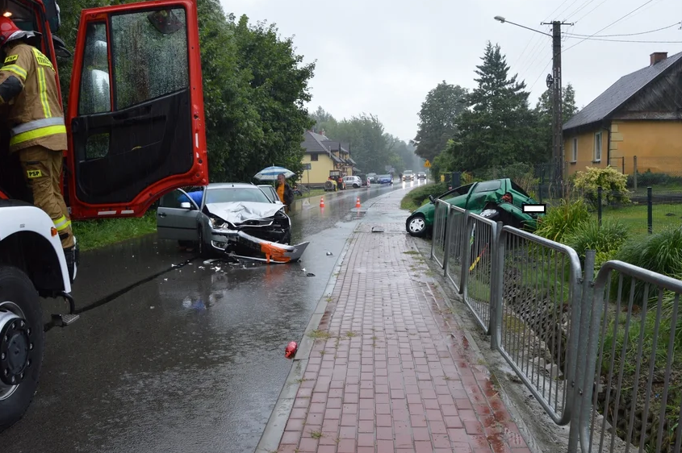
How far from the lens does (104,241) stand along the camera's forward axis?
15479 mm

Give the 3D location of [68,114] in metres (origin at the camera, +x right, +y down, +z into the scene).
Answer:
(-2.48, -1.03, 5.68)

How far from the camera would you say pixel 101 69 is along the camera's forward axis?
5627 millimetres

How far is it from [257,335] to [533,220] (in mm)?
7659

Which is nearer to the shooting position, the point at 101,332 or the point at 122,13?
the point at 122,13

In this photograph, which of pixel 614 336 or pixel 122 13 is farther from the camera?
pixel 122 13

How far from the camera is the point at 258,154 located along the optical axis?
94.5ft

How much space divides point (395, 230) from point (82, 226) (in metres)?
8.37

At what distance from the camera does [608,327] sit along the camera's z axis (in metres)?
3.40

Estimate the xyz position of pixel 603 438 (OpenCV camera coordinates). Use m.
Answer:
(1.43, 1.15, 3.41)

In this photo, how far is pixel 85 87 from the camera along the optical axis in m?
5.66

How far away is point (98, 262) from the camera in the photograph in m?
12.4

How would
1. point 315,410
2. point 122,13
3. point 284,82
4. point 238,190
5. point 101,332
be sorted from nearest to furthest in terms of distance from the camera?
point 315,410 < point 122,13 < point 101,332 < point 238,190 < point 284,82

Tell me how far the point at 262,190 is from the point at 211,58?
8643mm

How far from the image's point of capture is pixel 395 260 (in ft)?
38.5

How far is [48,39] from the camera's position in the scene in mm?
4939

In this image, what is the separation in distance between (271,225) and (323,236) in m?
4.74

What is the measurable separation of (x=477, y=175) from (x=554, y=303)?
99.4 ft

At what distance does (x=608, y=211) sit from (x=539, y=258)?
965 cm

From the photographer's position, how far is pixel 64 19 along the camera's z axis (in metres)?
12.6

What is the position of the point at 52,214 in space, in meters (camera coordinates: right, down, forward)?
(-2.21, -0.10, 4.80)

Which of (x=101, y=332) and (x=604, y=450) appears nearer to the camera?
(x=604, y=450)

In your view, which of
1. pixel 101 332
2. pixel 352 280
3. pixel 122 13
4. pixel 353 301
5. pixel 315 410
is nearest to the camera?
pixel 315 410
